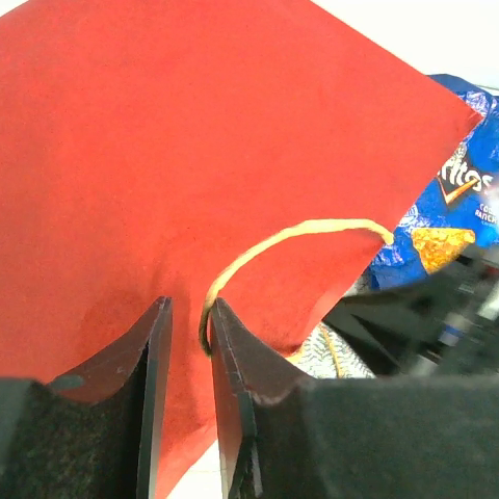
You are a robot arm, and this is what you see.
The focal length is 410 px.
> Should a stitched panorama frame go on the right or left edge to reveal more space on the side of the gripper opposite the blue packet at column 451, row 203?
Left.
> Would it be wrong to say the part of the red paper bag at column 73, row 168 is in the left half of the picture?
No.
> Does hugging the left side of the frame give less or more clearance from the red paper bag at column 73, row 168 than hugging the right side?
Less.
